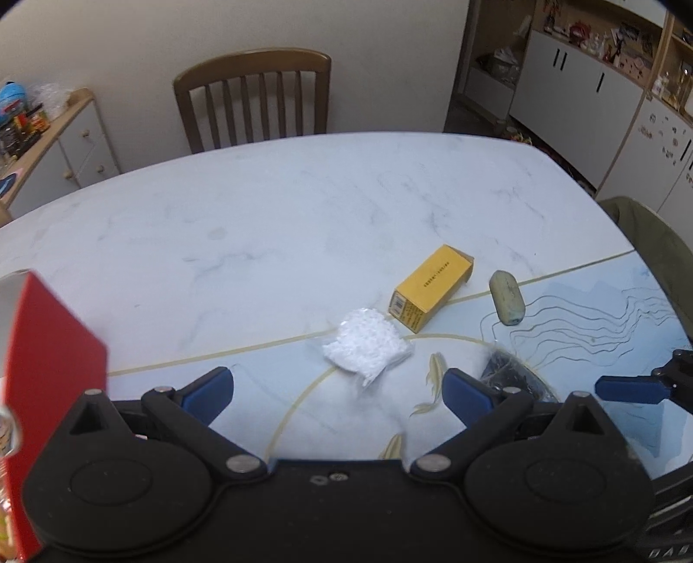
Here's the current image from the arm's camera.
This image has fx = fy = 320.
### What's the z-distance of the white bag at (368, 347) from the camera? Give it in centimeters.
Roughly 21.6cm

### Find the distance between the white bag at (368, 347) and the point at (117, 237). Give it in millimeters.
Roughly 297mm

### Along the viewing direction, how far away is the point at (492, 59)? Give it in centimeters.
Roughly 188.7cm

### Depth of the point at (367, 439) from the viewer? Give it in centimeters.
Roughly 19.7cm

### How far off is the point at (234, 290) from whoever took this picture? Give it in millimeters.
Roughly 260mm

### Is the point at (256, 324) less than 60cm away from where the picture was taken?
Yes

